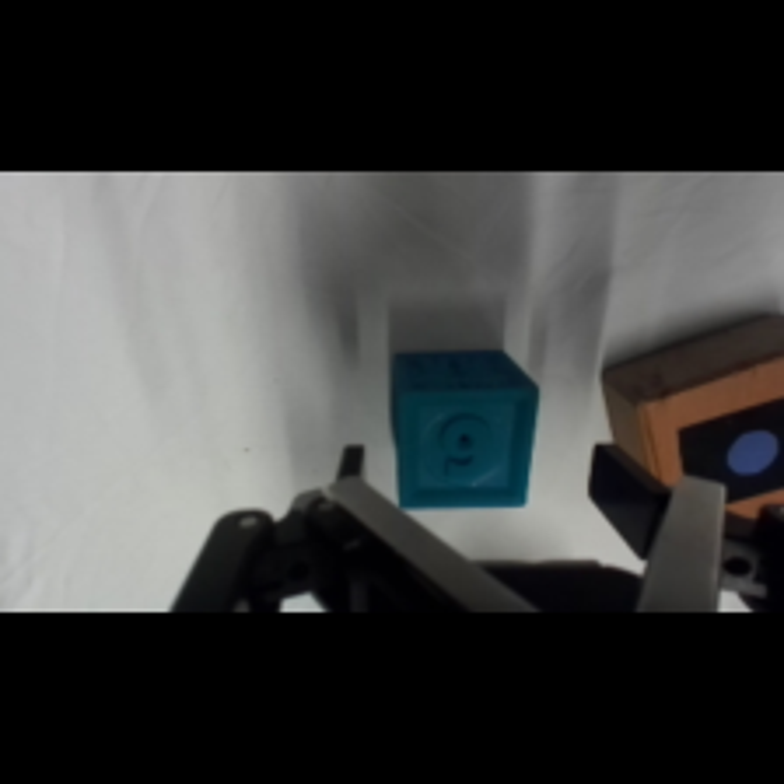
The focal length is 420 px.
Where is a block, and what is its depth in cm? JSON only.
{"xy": [463, 421], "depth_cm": 17.1}
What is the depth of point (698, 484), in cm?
10.5
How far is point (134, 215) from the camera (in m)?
0.188
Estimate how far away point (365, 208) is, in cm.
18.7
